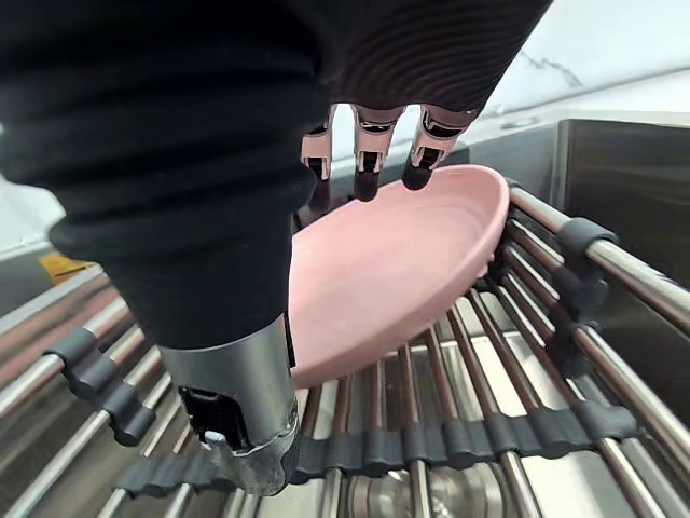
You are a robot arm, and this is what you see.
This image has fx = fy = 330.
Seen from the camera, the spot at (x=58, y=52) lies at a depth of 34 mm.
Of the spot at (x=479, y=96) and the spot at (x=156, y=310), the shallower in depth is the spot at (x=156, y=310).
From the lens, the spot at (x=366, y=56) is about 68 mm away.
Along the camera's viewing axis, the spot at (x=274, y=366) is 63 mm out.
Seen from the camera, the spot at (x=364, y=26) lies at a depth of 60 mm.
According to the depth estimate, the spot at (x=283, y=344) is 65 mm from the camera.
